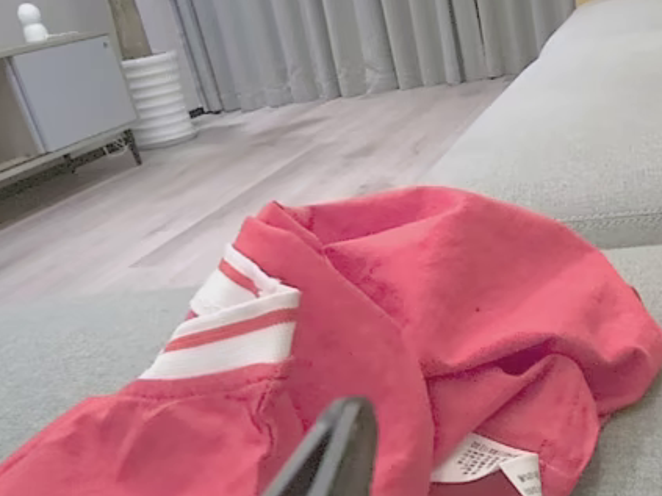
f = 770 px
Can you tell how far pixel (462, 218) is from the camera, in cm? 28.8 centimetres
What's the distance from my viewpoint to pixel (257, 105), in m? 4.345 metres
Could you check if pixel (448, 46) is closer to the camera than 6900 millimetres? yes
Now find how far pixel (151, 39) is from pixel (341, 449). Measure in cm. 423.0 centimetres
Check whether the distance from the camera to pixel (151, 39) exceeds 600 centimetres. no
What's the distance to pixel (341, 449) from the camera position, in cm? 9.4 centimetres
